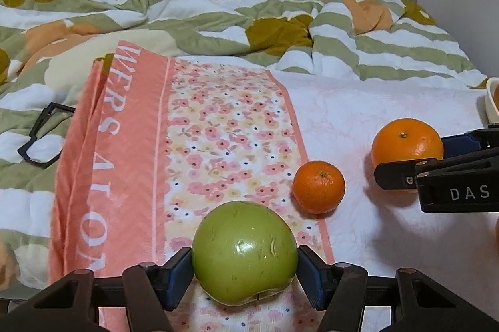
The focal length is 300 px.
From which side of the photo should a sideways-moving cover start so that the green apple stays visible longer than the large orange at [406, 138], left or right?

Right

Going sideways from the left border of the picture to the small orange fruit at [317, 183], would the path cross the large orange at [406, 138]'s horizontal position?

No

If the large orange at [406, 138] is ranked as more distant from the camera than the green apple, is that ranking correct or wrong?

Correct

If y coordinates were measured upward from the bottom edge of the photo, which of the green apple or the small orange fruit at [317, 183] would have the larger y?

The small orange fruit

